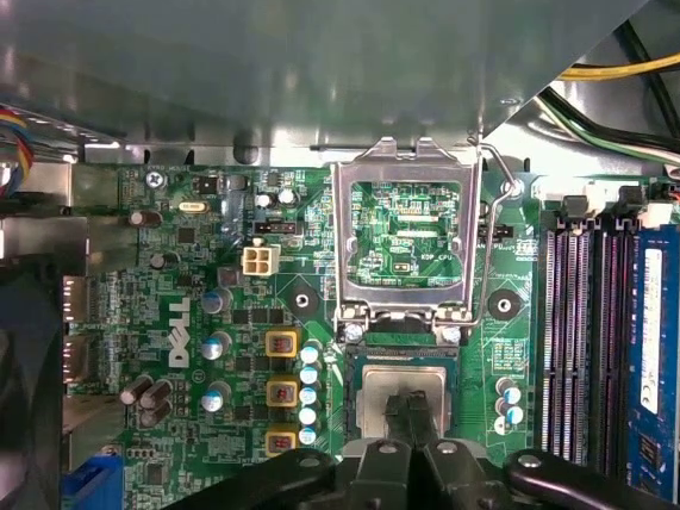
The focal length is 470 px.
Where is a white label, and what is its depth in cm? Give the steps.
Location: (652, 274)
Edges: (649, 410), (653, 249)
Size in pixels = sqrt((653 - 649)**2 + (410 - 249)**2) = 161 px
Physical size ~ 5.3 cm
Depth = focal length * physical size / size in pixels = 470 * 5.3 / 161 = 15.5 cm
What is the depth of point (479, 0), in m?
0.060
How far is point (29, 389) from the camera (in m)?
0.122
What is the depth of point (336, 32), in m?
0.072
